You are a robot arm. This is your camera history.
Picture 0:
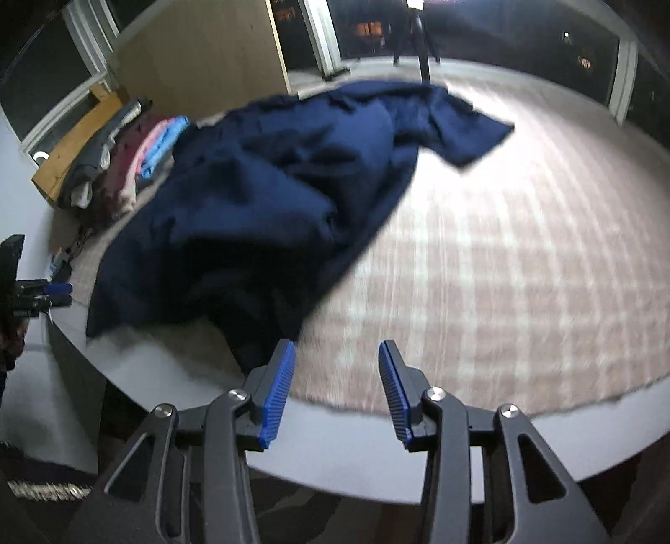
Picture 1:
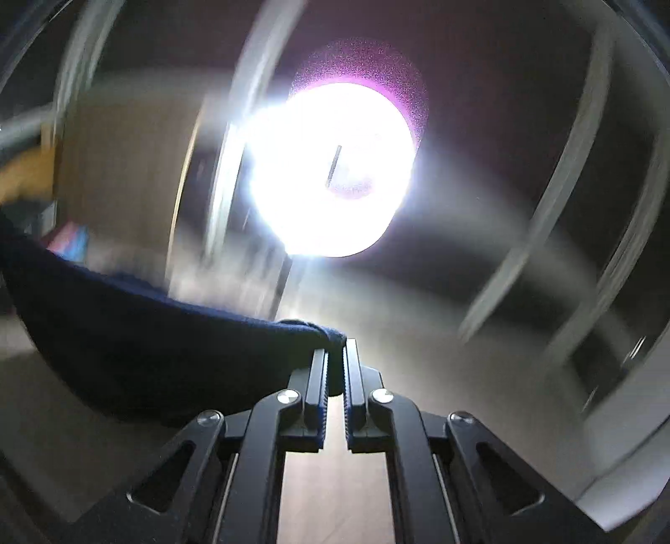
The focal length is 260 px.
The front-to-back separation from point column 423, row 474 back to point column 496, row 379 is 647 mm.
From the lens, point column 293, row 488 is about 299 mm away.
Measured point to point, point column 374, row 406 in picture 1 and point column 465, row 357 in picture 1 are 811 mm apart.
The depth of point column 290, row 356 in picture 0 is 110 mm.
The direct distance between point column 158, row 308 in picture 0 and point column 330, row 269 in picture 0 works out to 175 mm.
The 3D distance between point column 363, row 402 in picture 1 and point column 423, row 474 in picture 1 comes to 35 mm.
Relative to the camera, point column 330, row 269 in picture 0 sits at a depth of 212 mm.
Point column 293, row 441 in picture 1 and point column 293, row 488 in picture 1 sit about 364 mm from each other.
